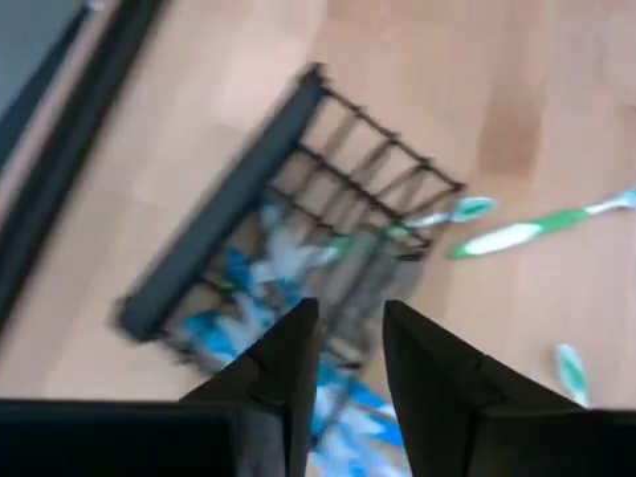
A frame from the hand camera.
**Name the horizontal side of the gripper, as seen in the picture, where the blue brushes at pixel x=236, y=266 is.**
Left.

**If someone slid the blue brushes at pixel x=236, y=266 over to the holder at pixel x=319, y=186, would it travel up or down in the frame?**
Up.

